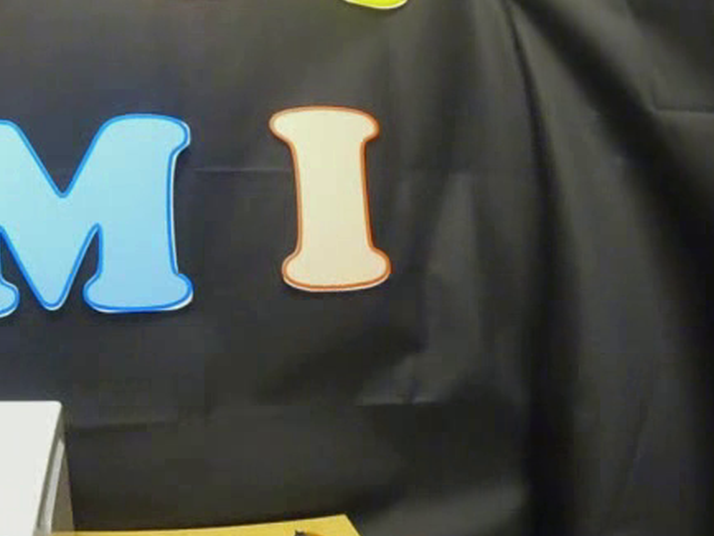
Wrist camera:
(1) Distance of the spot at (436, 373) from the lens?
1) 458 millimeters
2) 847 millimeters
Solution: 2
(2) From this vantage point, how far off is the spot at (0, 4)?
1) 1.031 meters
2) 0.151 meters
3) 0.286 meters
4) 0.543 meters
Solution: 4
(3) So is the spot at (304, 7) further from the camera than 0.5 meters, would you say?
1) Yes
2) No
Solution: 1
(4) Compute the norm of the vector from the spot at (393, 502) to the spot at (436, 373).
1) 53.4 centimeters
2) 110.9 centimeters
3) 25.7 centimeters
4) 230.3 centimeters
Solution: 3
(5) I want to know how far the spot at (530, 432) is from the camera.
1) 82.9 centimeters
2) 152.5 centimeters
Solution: 1
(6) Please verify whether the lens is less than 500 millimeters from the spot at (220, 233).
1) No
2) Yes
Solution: 1
